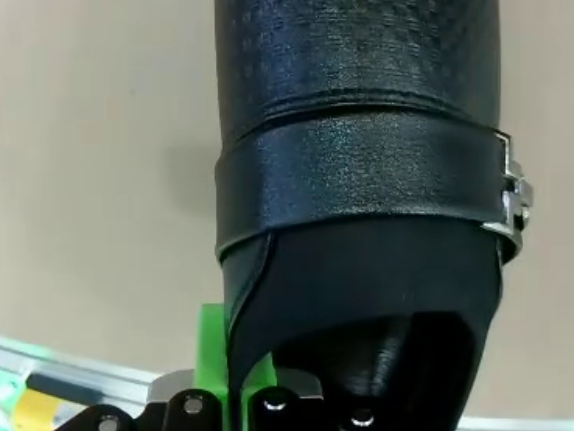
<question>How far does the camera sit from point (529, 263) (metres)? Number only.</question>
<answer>0.227</answer>
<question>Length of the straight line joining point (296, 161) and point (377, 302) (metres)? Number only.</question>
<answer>0.030</answer>
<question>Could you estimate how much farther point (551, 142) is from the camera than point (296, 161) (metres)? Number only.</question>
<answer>0.094</answer>
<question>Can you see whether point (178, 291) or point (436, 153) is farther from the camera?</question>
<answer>point (178, 291)</answer>
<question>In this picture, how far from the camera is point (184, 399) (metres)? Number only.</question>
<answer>0.105</answer>
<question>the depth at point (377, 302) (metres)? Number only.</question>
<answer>0.101</answer>
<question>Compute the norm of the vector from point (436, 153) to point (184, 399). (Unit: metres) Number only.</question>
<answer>0.067</answer>
